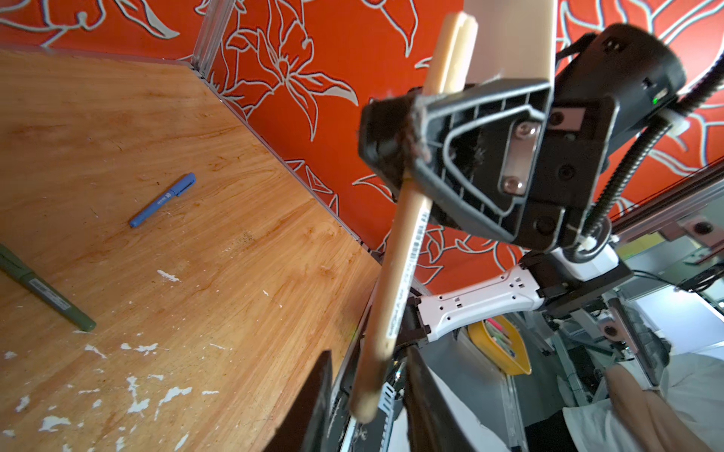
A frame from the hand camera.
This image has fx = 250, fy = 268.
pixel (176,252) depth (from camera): 15.0 inches
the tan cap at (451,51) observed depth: 3.1 inches
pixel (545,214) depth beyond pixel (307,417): 1.8 inches
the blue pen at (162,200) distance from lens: 15.9 inches
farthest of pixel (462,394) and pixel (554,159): pixel (462,394)
